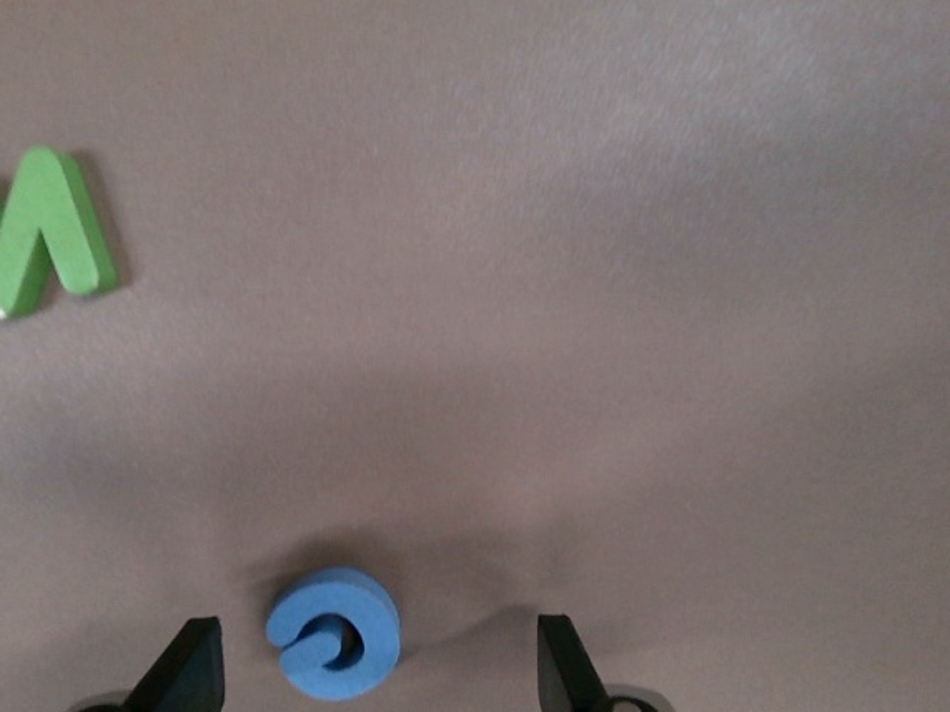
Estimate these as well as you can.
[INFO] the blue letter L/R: Left
